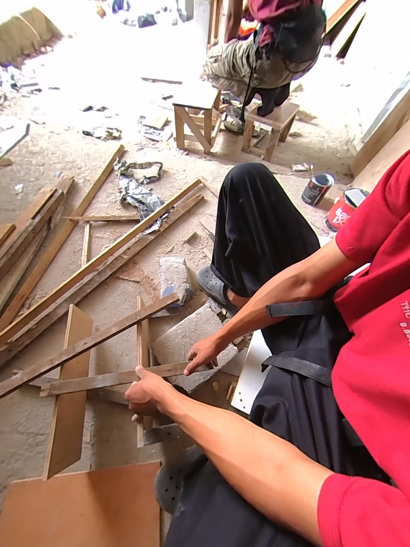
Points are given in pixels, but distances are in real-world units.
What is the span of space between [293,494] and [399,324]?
0.715 feet

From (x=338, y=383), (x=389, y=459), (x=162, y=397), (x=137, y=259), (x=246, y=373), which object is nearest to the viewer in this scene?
(x=389, y=459)

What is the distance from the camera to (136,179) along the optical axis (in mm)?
1109

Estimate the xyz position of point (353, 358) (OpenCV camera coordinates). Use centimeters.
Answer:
(20.9, 12.0, 27.6)

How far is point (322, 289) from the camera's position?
0.344 metres

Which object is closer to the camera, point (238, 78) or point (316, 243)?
point (316, 243)

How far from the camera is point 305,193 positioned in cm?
110.1

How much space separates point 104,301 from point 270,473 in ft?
2.429

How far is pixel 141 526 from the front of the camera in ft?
1.636

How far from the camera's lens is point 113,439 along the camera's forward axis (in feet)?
1.941

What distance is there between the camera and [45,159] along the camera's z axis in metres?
1.151

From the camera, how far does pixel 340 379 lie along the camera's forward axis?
28.6 centimetres

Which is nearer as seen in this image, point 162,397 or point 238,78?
point 162,397

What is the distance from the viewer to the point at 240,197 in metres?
0.423

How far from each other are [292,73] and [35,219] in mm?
1466

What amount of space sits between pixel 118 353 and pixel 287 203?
0.711 meters

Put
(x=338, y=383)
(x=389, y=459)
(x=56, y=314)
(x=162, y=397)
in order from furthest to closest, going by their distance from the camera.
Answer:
1. (x=56, y=314)
2. (x=162, y=397)
3. (x=338, y=383)
4. (x=389, y=459)

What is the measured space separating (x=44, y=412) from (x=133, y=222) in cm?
78.5

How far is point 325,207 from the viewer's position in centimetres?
112.5

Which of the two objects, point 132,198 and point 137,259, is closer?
point 137,259

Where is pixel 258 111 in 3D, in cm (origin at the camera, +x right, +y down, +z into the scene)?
(32.4, -99.2, 119.9)

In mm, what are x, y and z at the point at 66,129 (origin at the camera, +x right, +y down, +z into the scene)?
(-933, -964, 1318)

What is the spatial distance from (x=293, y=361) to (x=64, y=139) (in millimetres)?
1706
